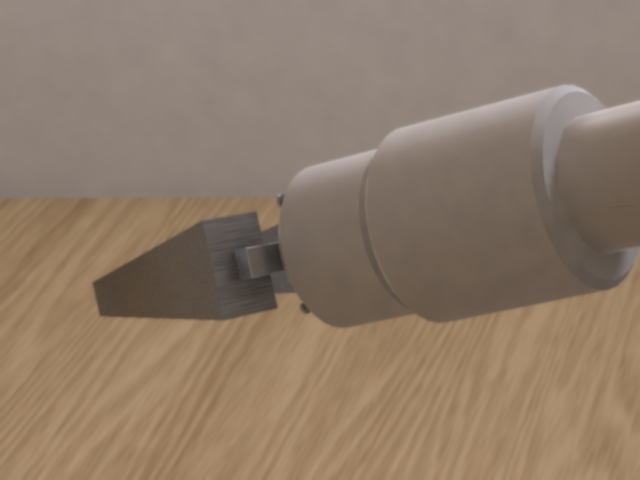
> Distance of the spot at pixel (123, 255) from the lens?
2.94 m
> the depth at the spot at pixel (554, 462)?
2.48 m
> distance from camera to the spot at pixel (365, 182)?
0.80 m
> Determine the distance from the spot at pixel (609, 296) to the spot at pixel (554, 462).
0.39 m
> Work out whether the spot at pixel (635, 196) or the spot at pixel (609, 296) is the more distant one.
the spot at pixel (609, 296)
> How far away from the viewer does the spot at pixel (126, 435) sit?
2.55 m
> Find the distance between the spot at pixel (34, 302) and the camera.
2.83 m
